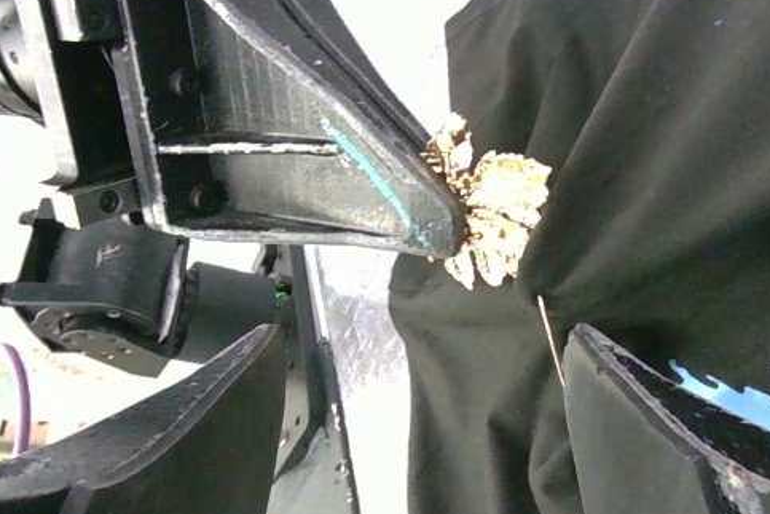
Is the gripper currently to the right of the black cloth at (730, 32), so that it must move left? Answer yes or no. no
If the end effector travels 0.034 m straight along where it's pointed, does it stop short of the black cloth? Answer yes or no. yes
